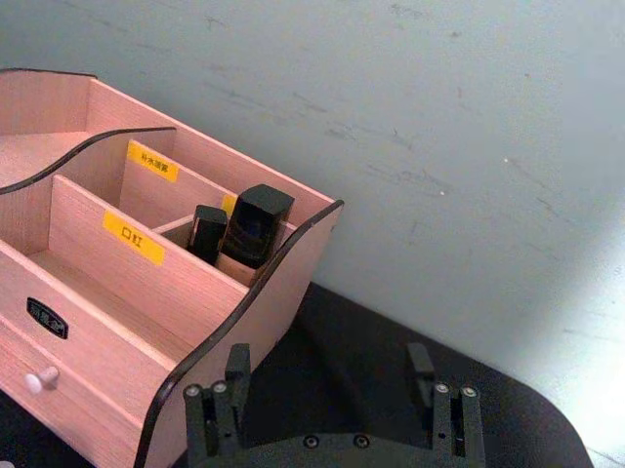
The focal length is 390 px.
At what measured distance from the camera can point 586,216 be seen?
1.150ft

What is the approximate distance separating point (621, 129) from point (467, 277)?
185 mm

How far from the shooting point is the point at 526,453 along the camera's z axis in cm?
33.4

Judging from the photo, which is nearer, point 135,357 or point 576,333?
point 135,357

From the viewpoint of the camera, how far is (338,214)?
0.300 metres

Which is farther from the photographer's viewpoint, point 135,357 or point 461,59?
point 461,59

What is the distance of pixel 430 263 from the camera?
1.342 feet

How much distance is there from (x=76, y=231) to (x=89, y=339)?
0.327 feet

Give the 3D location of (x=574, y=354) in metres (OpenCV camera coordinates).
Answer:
(0.277, 0.126, 0.399)

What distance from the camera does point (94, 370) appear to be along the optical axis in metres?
0.196

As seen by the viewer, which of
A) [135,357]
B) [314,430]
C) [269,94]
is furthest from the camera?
[269,94]

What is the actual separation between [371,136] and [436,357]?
24.2 centimetres

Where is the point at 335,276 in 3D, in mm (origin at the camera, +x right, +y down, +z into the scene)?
(29, 49, 448)

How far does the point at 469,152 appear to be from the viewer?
1.180 ft

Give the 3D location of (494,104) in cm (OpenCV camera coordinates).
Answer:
(16.4, -11.5, 33.9)

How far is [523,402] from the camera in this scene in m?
0.393

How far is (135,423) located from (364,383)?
8.02 inches

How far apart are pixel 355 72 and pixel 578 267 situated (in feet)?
0.934

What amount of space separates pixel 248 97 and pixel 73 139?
17.3 cm

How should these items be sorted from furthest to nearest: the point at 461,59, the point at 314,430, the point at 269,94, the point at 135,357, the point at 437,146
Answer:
the point at 269,94
the point at 437,146
the point at 461,59
the point at 314,430
the point at 135,357

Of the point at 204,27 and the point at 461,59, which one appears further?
the point at 204,27

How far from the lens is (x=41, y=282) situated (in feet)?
0.634

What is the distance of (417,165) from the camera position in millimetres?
377
